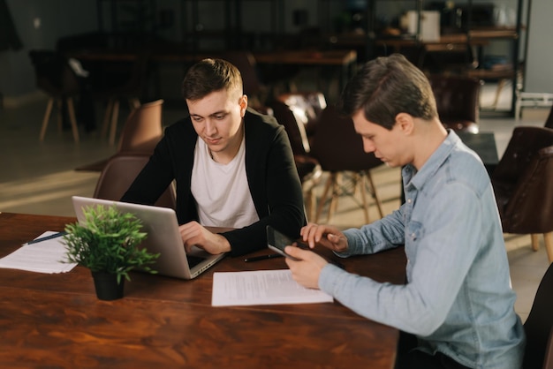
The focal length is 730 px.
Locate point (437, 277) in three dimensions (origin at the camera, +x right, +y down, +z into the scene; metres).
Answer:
(0.38, 0.22, 1.70)

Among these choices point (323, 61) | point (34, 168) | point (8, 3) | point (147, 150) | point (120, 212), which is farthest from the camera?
point (8, 3)

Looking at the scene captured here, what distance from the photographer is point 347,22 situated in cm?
1284

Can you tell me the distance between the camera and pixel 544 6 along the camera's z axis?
344 inches

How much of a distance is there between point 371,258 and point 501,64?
10.2 m

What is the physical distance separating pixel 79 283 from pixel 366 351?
909 mm

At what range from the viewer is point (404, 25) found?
11.6m

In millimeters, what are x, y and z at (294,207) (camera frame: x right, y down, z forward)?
(66, 85, 2664)

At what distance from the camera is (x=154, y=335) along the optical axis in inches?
70.7

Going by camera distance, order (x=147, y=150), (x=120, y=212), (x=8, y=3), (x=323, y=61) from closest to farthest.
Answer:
(x=120, y=212), (x=147, y=150), (x=323, y=61), (x=8, y=3)

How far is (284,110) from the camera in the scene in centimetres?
489

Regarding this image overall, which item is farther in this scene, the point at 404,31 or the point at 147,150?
the point at 404,31

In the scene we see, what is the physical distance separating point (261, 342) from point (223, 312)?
0.65 ft

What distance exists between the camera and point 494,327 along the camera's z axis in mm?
1878

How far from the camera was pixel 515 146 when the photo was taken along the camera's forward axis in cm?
451

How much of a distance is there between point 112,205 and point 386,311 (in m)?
0.81

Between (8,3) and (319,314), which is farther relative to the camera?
(8,3)

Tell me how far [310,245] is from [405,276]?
0.97 ft

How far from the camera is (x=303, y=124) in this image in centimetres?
549

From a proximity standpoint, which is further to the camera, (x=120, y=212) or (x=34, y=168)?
(x=34, y=168)

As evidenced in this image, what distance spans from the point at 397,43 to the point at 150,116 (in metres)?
5.70

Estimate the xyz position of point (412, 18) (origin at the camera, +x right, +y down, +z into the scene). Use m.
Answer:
(1.83, -2.22, 9.80)

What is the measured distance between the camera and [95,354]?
1.72 m
